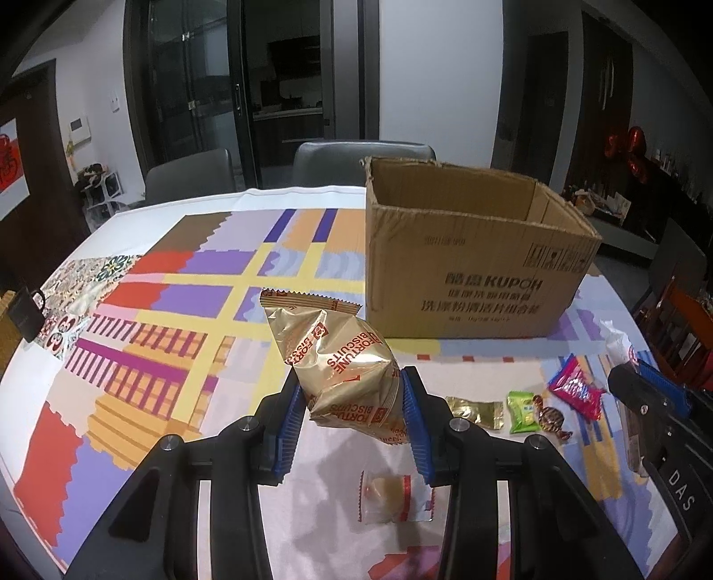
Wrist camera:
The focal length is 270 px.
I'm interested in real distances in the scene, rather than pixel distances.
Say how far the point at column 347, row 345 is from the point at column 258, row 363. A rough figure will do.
About 8 in.

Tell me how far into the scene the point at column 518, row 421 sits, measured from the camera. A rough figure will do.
Maybe 8 in.

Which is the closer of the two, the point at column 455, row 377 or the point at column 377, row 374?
Looks like the point at column 377, row 374.

